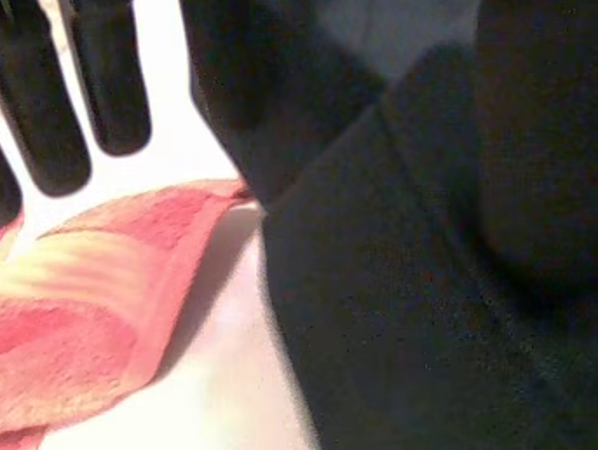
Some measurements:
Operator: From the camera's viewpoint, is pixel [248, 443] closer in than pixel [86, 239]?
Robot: Yes
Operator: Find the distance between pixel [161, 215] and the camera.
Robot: Pixel [161, 215] appears at a camera distance of 9.4 inches.
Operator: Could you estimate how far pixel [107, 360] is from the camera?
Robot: The distance from the camera to pixel [107, 360] is 9.1 inches.
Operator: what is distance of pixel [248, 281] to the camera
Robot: From the viewpoint of this photo, pixel [248, 281] is 9.3 inches away.
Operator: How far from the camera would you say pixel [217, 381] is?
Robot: Seen from the camera, pixel [217, 381] lies at a depth of 8.4 inches.
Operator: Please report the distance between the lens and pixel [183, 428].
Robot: The distance between the lens and pixel [183, 428] is 8.2 inches.
